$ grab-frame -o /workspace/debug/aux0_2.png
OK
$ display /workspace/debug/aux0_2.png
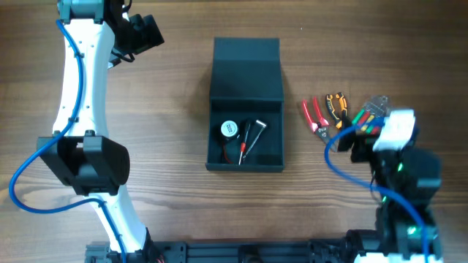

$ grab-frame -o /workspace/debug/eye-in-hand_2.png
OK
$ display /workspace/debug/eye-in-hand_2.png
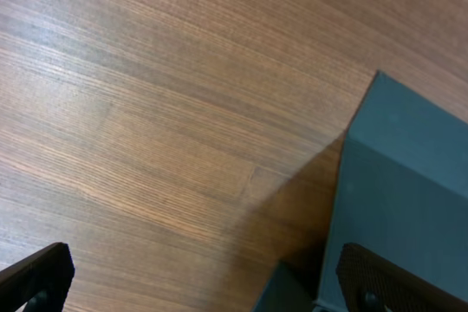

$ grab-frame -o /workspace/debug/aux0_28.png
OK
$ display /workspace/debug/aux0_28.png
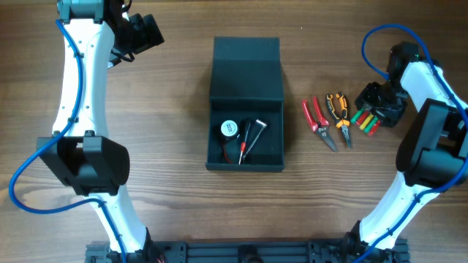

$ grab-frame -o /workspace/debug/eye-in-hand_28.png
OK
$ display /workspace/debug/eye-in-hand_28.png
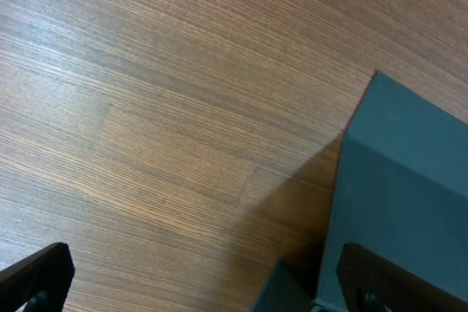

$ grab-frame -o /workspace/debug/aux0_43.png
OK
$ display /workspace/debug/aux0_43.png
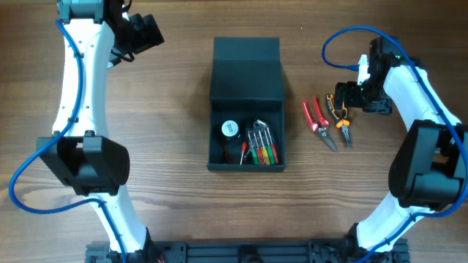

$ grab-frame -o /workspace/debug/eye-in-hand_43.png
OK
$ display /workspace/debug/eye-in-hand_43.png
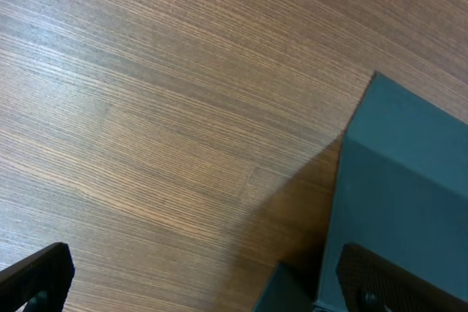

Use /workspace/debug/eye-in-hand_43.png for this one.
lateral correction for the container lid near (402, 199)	Right
